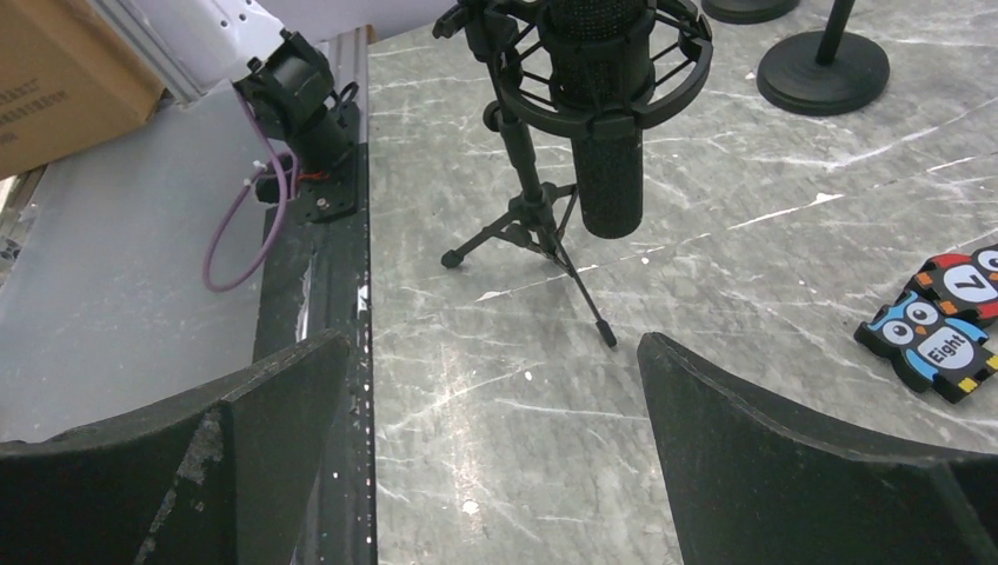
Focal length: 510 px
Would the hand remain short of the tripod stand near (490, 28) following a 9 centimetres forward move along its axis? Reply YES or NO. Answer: YES.
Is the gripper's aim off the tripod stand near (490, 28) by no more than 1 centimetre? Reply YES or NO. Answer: NO.
